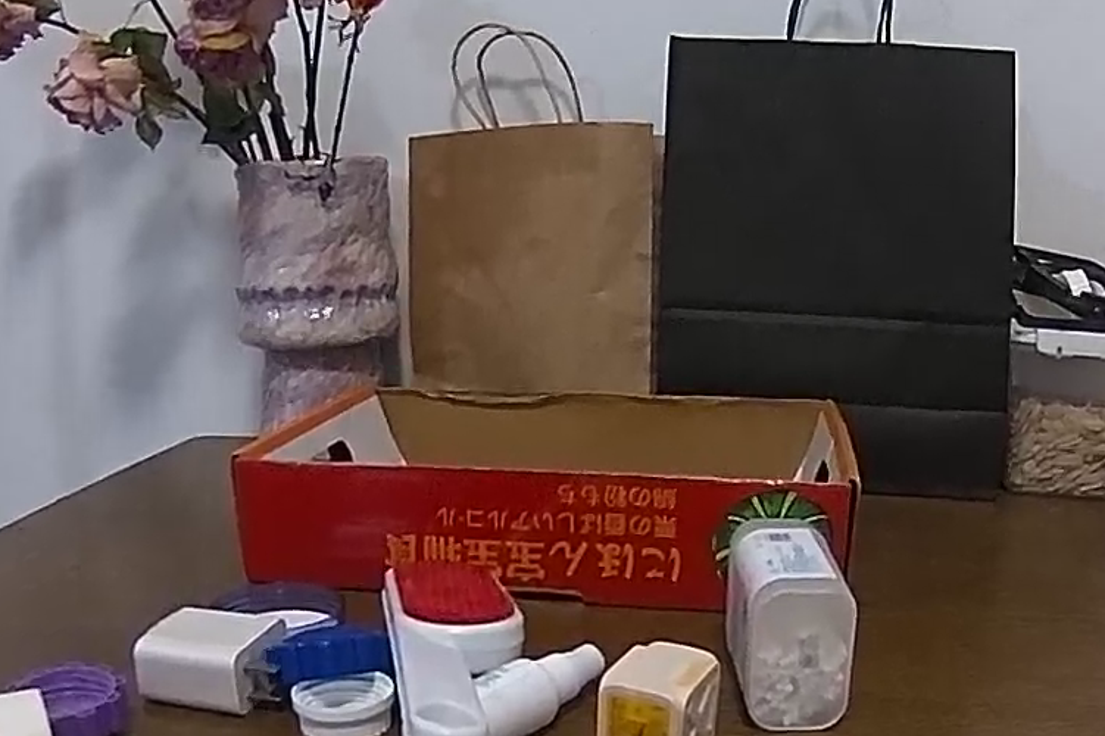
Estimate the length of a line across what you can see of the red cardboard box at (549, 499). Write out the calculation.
Actual size ~ 32.1 cm
Endpoints: (235, 491), (854, 507)
Size in pixels = sqrt((854 - 235)**2 + (507 - 491)**2) = 619 px
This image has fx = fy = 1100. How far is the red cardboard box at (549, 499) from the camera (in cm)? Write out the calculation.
Distance from the camera = focal length * actual size / size in pixels = 1100 * 32.1 / 619 = 57.0 cm
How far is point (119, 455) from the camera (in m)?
1.006
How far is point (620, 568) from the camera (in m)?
0.545
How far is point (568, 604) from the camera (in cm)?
55.2
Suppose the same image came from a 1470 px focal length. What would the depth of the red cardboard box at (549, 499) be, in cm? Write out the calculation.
Distance from the camera = focal length * actual size / size in pixels = 1470 * 32.1 / 619 = 76.2 cm
